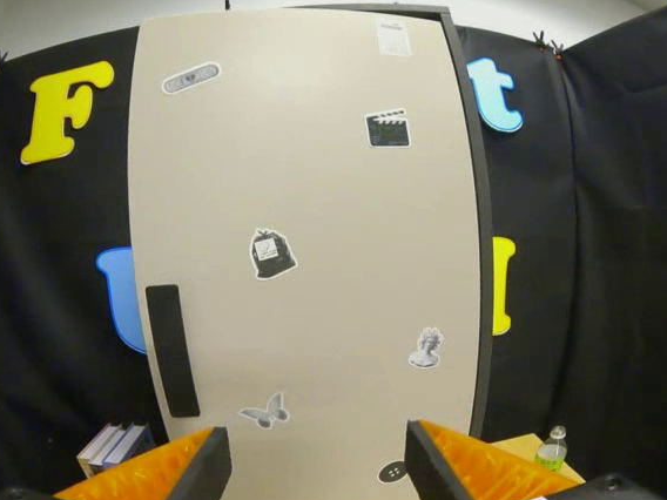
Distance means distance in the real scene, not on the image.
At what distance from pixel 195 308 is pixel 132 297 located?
1.983 feet

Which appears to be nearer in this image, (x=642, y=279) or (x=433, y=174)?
(x=433, y=174)

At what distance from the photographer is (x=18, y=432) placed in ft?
2.35

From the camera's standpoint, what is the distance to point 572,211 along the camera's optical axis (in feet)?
3.34

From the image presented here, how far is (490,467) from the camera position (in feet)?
0.32

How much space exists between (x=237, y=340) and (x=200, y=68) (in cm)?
32.4

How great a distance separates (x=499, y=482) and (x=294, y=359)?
308 millimetres

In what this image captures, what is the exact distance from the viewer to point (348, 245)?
384mm

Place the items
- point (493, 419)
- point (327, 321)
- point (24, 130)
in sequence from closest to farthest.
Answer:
point (327, 321) < point (24, 130) < point (493, 419)

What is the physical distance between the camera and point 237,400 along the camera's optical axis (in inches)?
14.44

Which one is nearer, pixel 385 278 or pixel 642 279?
pixel 385 278

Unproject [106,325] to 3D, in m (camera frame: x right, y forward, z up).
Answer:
(-0.568, 0.828, -0.213)

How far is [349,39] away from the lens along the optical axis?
374mm

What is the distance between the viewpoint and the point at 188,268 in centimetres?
35.2

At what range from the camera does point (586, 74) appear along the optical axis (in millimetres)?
906

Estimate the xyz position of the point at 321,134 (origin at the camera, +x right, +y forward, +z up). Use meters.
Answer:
(-0.011, 0.373, 0.134)

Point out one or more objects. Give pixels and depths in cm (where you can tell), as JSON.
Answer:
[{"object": "small clear bottle", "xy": [552, 448]}, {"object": "tall cream shoe cabinet door", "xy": [316, 217], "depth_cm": 37.6}]

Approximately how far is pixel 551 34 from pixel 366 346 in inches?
57.16
